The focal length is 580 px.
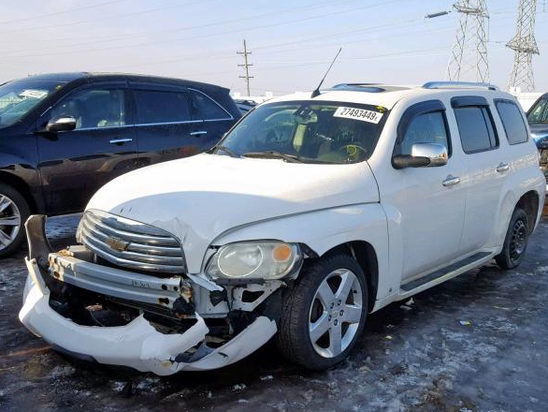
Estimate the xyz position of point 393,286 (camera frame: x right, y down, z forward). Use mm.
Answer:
(833, 558, 4065)

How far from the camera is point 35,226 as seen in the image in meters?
3.86

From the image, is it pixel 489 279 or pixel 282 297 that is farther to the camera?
pixel 489 279

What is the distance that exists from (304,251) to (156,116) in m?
4.15

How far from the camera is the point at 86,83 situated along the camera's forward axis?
6.42 m

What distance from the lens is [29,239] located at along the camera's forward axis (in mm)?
3854

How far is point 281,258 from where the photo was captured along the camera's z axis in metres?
3.21

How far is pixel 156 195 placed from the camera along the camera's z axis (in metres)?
3.48

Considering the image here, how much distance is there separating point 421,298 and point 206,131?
3.50 metres

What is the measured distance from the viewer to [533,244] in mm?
7118

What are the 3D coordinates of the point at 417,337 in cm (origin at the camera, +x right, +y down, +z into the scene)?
(104, 95, 421)

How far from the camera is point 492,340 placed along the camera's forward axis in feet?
13.7

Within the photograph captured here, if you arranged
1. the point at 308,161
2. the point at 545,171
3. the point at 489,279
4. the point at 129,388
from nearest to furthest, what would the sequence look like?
the point at 129,388 < the point at 308,161 < the point at 489,279 < the point at 545,171

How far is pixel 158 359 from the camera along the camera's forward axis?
296 centimetres

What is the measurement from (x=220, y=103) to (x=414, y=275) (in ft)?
13.4

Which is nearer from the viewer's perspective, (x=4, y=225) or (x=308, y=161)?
(x=308, y=161)

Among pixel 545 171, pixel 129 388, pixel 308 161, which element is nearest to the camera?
pixel 129 388

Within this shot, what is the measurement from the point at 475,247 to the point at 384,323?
1286 millimetres

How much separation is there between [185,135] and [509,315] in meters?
4.20

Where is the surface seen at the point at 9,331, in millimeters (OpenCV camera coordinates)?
(-1900, 905, 4221)

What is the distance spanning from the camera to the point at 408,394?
3375mm

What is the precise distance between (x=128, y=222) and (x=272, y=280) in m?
0.89

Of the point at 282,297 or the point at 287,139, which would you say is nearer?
the point at 282,297
